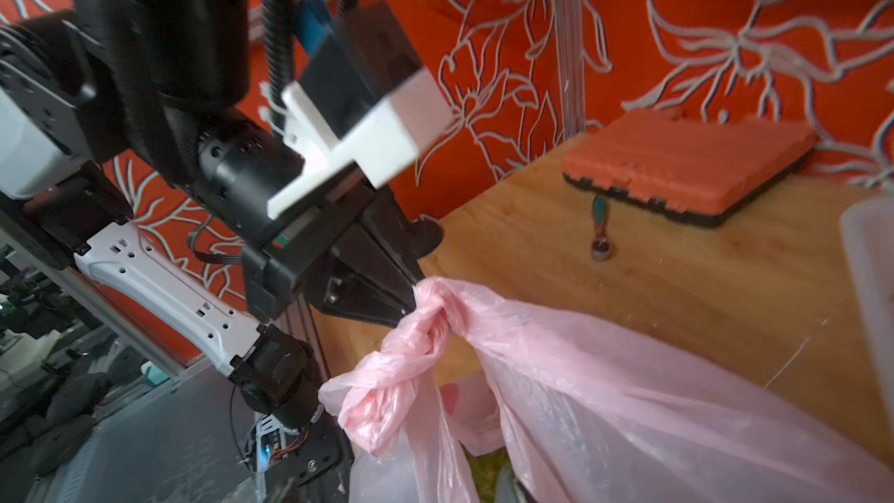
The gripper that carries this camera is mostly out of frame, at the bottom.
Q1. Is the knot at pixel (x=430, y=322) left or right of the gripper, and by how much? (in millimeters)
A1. 13 mm right

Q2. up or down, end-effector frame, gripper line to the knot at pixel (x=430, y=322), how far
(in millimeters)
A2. 9 mm up

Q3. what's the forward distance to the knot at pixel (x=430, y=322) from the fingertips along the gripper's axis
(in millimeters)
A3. 73 mm

